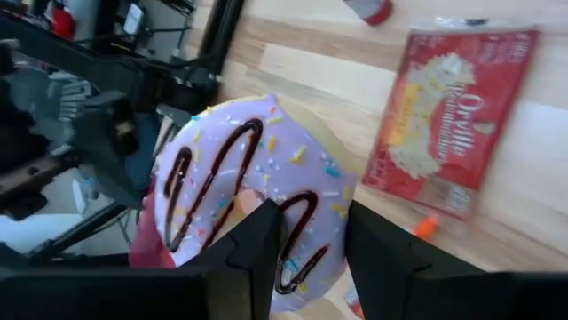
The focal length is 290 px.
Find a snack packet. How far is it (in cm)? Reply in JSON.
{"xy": [466, 58], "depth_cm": 25.1}
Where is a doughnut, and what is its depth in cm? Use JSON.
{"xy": [255, 145], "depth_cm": 9.5}
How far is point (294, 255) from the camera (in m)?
0.098
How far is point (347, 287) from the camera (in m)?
0.319
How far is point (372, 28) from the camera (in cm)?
33.6
